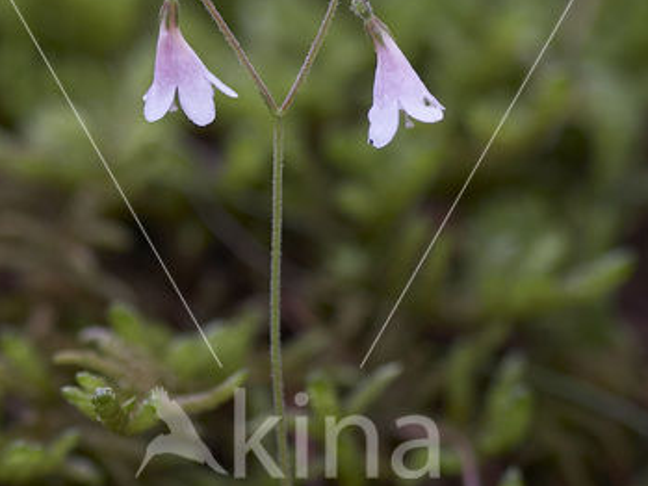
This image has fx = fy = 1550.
distance from the slender green stem @ <277, 347> to the drooping flower @ <396, 89>? [centimeters]
=> around 2.4 centimeters
What's the depth to the upright stem @ <286, 462>? [centimeters]
=> around 12.9 centimeters
what length is the drooping flower @ <396, 89>
[centimeters]
=> around 1.0 centimeters
